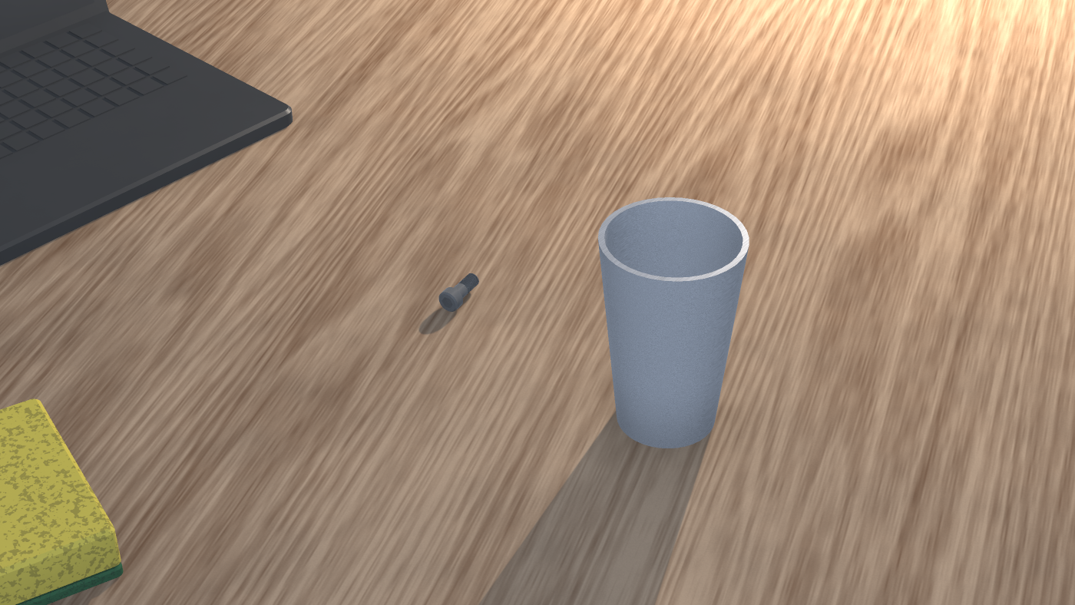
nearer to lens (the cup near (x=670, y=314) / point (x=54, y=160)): the cup near (x=670, y=314)
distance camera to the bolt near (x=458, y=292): 38 inches
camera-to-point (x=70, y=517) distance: 31 inches
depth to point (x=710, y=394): 34 inches
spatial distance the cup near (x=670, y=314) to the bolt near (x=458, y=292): 7 inches
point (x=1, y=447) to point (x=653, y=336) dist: 12 inches
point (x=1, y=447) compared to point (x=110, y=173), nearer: point (x=1, y=447)
